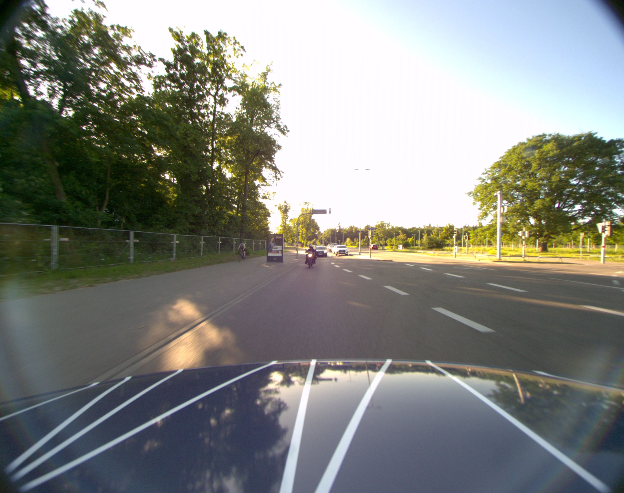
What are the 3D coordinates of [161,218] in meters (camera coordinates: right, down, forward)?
(-12.85, -2.34, 19.16)

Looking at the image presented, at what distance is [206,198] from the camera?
22580mm

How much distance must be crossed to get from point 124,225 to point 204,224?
654 cm

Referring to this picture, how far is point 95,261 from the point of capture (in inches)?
423

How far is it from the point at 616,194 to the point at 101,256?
55257 millimetres

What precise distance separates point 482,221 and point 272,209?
43.8 m

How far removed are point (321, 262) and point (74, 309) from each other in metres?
16.5

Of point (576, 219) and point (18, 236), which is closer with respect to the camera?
point (18, 236)

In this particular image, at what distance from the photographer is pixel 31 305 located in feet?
18.4

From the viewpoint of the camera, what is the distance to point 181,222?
20.4 metres

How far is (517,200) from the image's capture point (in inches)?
1358

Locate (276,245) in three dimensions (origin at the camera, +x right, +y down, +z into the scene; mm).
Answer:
(-2954, -119, 18637)

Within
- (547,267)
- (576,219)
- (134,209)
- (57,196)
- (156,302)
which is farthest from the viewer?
(576,219)

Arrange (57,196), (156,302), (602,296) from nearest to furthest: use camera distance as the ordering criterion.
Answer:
(156,302), (602,296), (57,196)

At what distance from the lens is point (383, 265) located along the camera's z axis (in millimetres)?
16749

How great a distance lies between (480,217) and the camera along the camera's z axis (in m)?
45.7

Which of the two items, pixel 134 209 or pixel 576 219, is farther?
pixel 576 219

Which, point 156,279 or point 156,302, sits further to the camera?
point 156,279

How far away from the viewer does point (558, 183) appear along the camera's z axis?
30557mm

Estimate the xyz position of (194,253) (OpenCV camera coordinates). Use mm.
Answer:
(-9716, 571, 18421)

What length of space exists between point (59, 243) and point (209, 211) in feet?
48.9

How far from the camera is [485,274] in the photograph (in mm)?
11487

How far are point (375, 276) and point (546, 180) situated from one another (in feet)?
144
